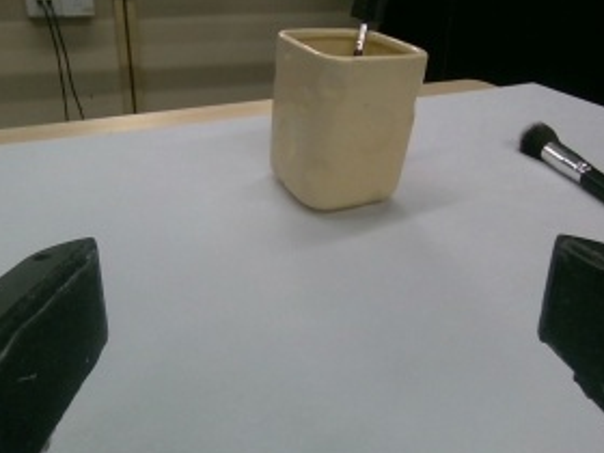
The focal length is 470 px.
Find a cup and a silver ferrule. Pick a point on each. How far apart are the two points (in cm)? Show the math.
Cup: at (344, 95), depth ≈ 28.1 cm
Silver ferrule: at (557, 154), depth ≈ 42.1 cm
Difference in the image plane ≈ 21.4 cm
Depth difference = 42.1 − 28.1 = 14.0 cm
Distance = √(difference in the image plane² + depth difference²) = √(21.4² + 14.0²) = 25.6 cm
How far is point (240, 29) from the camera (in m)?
1.58
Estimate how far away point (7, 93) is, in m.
1.30
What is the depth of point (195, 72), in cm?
157.6
